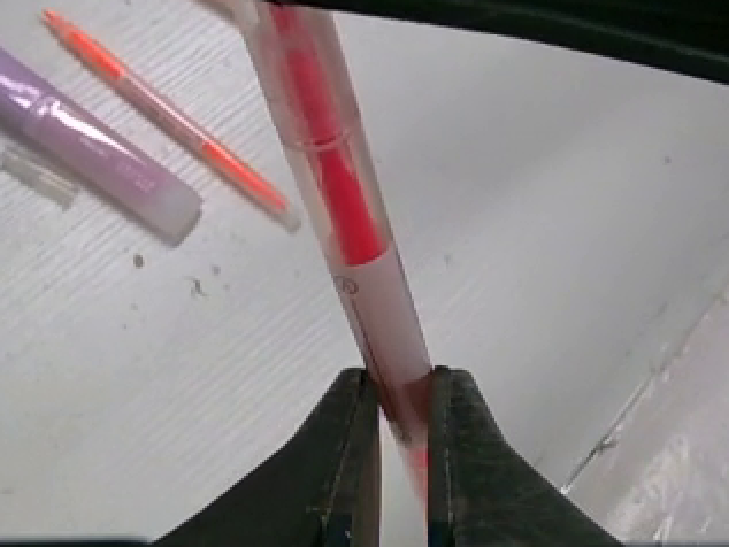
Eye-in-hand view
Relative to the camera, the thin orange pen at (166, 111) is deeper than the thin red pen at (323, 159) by 12.0 in.
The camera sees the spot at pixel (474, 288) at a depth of 17.2 in.
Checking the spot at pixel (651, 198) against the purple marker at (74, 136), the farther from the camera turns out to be the spot at pixel (651, 198).
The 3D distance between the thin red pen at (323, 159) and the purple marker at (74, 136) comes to 12.1 in.
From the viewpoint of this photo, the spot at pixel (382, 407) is 5.4 in away.
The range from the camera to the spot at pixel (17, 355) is 14.8 in.
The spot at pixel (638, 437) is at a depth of 17.2 in.
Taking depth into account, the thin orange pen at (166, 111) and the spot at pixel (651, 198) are 10.1 in apart.
